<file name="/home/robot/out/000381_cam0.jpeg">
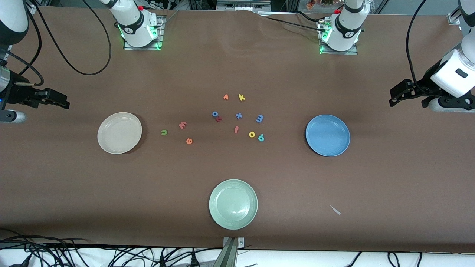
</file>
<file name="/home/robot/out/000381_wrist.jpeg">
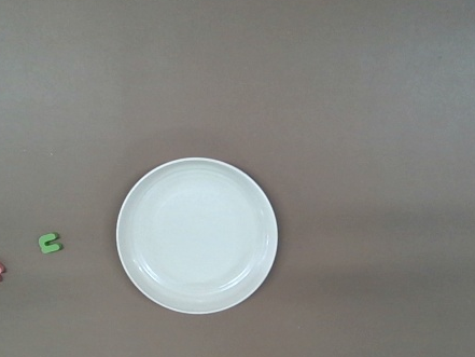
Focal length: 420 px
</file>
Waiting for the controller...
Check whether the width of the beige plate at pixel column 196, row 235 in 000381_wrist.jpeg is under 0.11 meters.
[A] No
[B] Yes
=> A
